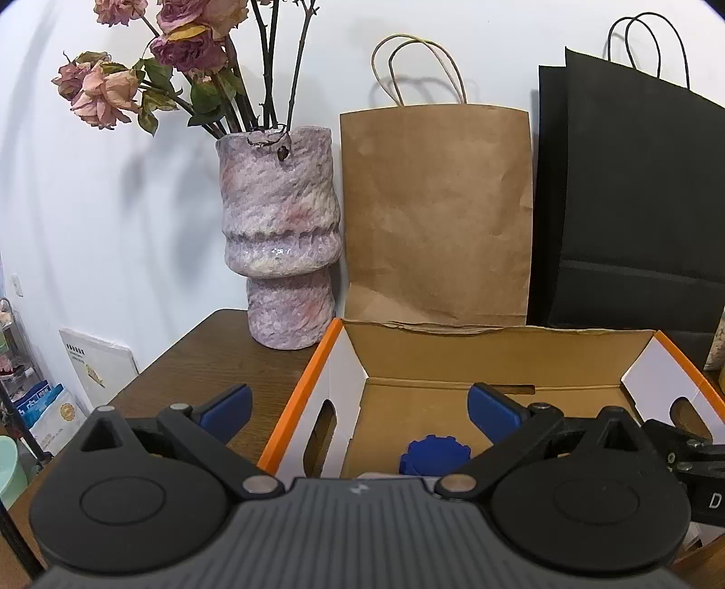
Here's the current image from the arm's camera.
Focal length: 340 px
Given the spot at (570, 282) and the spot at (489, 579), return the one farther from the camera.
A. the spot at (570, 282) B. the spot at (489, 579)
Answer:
A
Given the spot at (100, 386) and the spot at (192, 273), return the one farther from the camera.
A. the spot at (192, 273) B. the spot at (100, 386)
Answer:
B
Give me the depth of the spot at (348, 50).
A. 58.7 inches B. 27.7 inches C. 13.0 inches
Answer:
C
